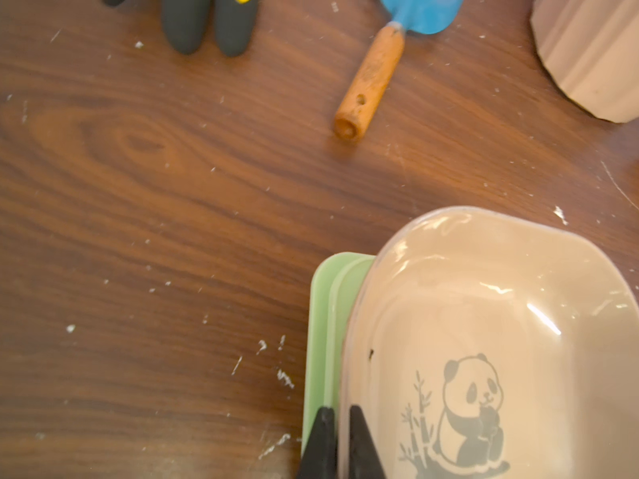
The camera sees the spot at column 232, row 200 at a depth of 16.3 centimeters.
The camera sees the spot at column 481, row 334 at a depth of 13.8 centimeters.
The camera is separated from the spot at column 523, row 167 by 22.3 centimeters.
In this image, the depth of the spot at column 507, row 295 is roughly 14.2 centimeters.
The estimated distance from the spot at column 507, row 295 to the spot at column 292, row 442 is 13.6 centimeters.
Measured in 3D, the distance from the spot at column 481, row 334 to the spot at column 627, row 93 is 24.7 centimeters.
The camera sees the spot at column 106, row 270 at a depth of 14.0 centimeters.
